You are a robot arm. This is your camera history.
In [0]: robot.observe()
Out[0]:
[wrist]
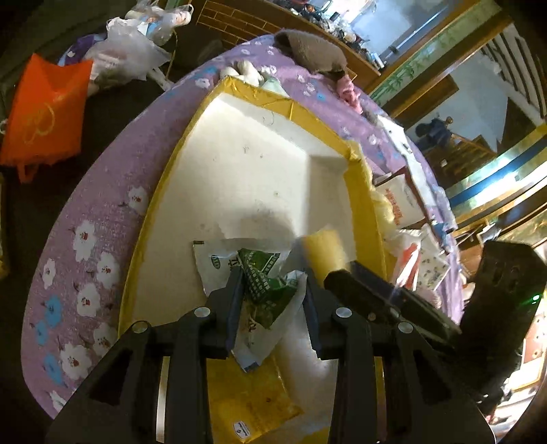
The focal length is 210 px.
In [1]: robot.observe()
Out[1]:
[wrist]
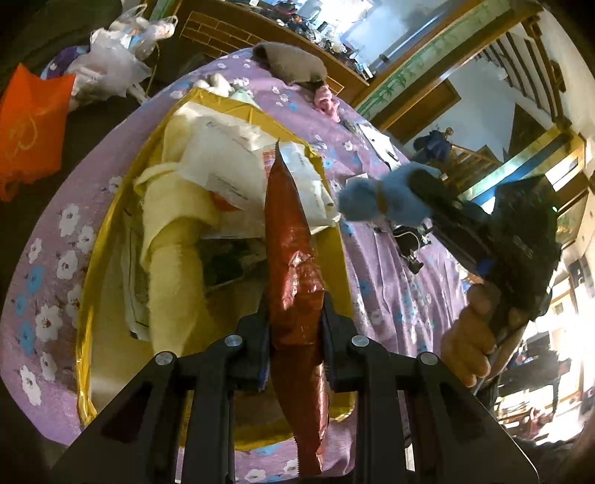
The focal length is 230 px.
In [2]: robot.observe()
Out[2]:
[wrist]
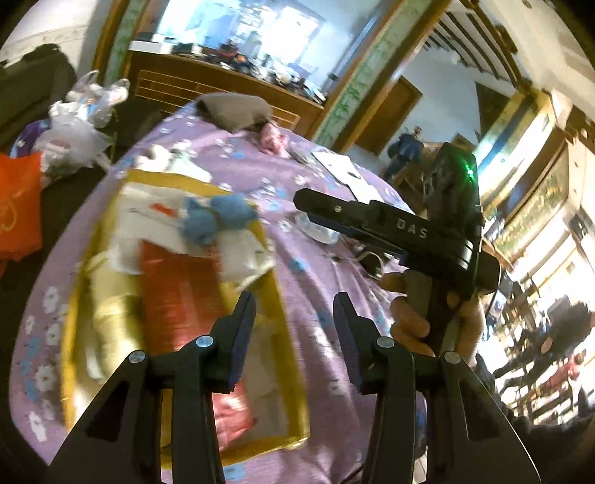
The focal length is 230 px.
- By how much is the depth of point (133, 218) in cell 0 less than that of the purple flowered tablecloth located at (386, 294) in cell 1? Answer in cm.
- 19.6 cm
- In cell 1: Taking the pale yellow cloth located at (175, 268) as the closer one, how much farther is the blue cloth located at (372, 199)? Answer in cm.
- 6.1 cm
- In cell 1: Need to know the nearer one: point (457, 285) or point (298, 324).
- point (298, 324)
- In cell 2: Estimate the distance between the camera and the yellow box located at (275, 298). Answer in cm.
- 23.8 cm
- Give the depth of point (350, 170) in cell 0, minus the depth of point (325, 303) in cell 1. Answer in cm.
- 14.3 cm
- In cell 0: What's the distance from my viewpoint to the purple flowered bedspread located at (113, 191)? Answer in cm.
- 11.7 cm
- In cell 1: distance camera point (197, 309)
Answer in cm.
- 10.4 cm
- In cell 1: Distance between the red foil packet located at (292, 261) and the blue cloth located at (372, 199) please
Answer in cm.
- 9.6 cm
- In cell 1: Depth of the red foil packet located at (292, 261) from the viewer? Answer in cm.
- 9.9 cm
